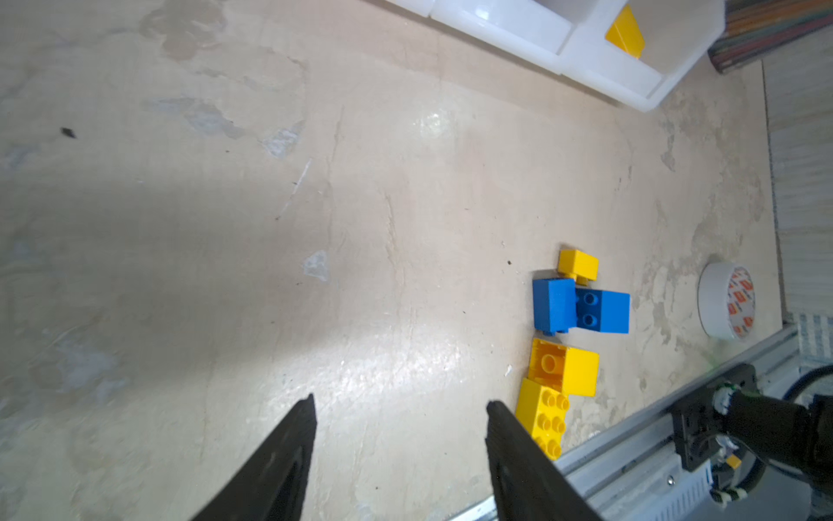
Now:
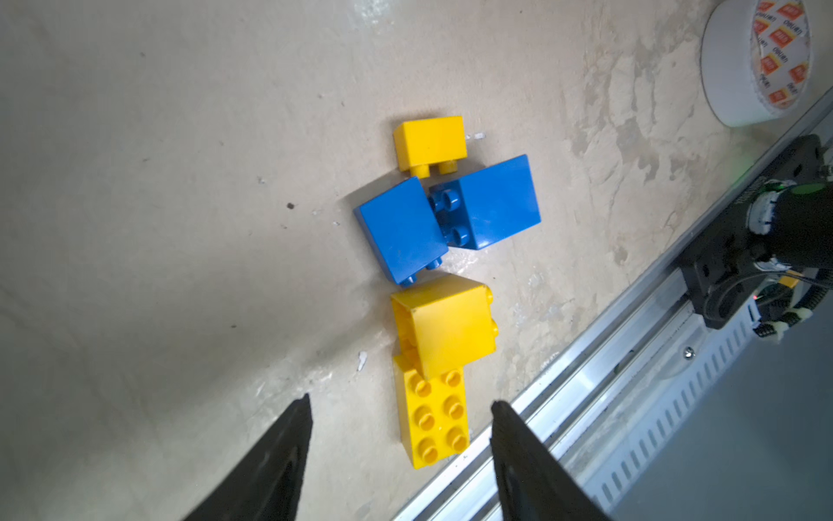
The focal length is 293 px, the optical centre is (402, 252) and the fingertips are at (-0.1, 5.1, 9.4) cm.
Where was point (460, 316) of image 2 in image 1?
[585, 364]
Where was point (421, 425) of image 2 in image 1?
[541, 426]
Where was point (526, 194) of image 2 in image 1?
[625, 314]
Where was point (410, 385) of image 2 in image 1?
[543, 395]
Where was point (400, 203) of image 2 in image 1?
[564, 288]
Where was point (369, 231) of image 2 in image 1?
[543, 294]
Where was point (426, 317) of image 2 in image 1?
[570, 355]
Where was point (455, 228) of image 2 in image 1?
[589, 314]
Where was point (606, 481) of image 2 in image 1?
out of view
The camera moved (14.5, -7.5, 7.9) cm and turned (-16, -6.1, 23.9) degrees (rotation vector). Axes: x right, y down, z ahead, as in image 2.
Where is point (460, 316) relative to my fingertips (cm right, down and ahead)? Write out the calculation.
Same point in image 1: (585, 364)
Lens distortion: small
Corrected for the turn = (585, 364) rotated by (16, 6.1, -23.9) degrees = (640, 192)
Parallax in x = 640 - 460 = 180 px
Pixels from centre = 640 - 402 = 238 px
Depth = (focal length × move right - pixels from centre × move ahead) / parallax = (293 × 14.5 - 238 × 7.9) / 180 = (4248.5 - 1880.2) / 180 = 2368.3 / 180 = 13.2 cm
Right of the camera ≈ 2.6 cm
Down from the camera ≈ 2.7 cm
From the fingertips = (right, down, depth) - fingertips = (2.6, 2.7, 13.2) - (-0.1, 5.1, 9.4) = (2.7, -2.4, 3.8) cm
If I closed now, would that point be between the fingertips? no
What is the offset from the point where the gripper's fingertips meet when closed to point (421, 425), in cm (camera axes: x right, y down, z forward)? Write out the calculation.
Same point in image 1: (541, 426)
Lens distortion: small
Corrected for the turn = (541, 426) rotated by (16, 6.1, -23.9) degrees = (608, 266)
Parallax in x = 608 - 421 = 187 px
Pixels from centre = 608 - 402 = 206 px
Depth = (focal length × move right - pixels from centre × move ahead) / parallax = (293 × 14.5 - 206 × 7.9) / 187 = (4248.5 - 1627.4) / 187 = 2621.1 / 187 = 14.0 cm
Right of the camera ≈ 0.9 cm
Down from the camera ≈ 7.8 cm
From the fingertips = (right, down, depth) - fingertips = (0.9, 7.8, 14.0) - (-0.1, 5.1, 9.4) = (1.0, 2.7, 4.6) cm
If I closed now, would that point be between the fingertips? no
